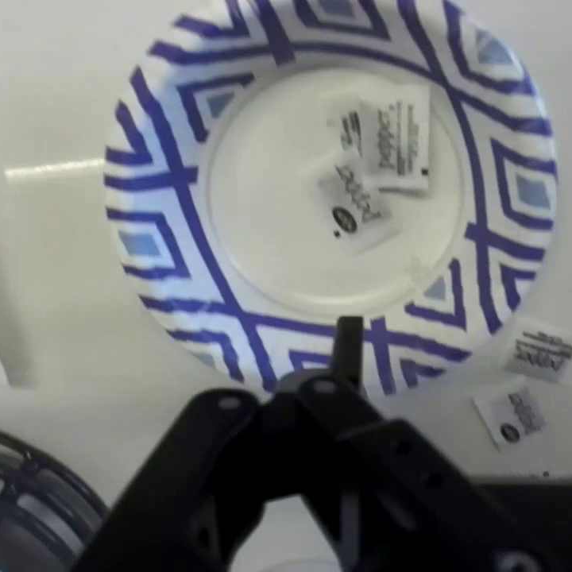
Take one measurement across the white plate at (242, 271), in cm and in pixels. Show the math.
Actual size: about 14.7 cm
Opposite edges: (106, 197), (556, 197)
Size in pixels = 556 - 106 = 450 px
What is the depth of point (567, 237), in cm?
23.8
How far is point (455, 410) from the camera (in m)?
0.268
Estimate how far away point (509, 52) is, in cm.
17.7
